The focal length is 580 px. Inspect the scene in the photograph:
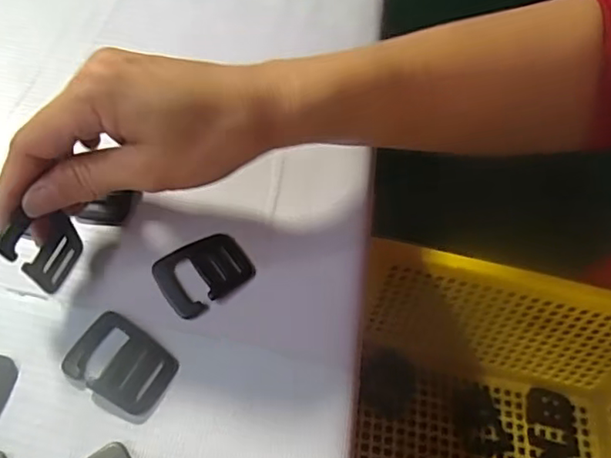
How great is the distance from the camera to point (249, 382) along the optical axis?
0.261 meters

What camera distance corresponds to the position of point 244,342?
269 mm

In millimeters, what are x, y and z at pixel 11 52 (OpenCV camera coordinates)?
(-184, -110, 339)

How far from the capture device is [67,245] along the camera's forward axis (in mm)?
251

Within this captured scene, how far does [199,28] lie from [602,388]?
382 millimetres

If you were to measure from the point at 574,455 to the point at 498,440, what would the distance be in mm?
52

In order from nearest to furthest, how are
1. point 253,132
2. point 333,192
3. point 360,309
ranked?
point 253,132, point 360,309, point 333,192

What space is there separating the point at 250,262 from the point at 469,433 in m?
0.239

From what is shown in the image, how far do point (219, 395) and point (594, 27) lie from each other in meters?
0.250

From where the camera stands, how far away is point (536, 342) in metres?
0.436

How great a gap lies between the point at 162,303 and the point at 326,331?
77mm

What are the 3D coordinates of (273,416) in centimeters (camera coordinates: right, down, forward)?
(-1.4, 7.8, 25.4)

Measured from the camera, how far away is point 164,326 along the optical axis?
26.6cm

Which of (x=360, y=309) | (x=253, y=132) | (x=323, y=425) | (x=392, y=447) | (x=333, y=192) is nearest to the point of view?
(x=253, y=132)

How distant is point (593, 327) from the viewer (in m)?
0.417

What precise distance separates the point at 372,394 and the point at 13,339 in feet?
0.873

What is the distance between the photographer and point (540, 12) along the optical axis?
0.997 ft

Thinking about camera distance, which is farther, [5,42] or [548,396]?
[548,396]

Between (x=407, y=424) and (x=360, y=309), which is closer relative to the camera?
(x=360, y=309)

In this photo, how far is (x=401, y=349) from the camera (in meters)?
0.454

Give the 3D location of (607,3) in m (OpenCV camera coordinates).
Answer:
(0.151, -0.115, 0.304)

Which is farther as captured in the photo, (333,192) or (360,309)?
(333,192)

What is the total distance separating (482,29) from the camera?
291mm
